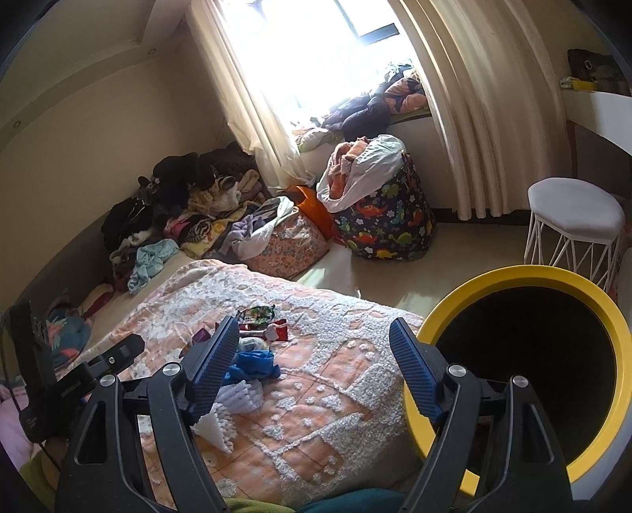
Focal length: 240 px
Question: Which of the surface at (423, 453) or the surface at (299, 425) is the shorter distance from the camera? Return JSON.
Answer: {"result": "surface at (423, 453)"}

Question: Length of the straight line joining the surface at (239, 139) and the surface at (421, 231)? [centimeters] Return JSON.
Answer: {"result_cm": 158.0}

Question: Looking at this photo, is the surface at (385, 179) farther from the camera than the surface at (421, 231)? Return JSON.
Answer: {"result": false}

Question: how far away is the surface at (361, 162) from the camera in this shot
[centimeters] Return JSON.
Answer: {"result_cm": 96.7}

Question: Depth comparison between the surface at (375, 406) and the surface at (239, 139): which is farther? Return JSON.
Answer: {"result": "surface at (239, 139)"}

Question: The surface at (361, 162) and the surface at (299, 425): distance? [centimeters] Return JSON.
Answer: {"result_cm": 98.1}

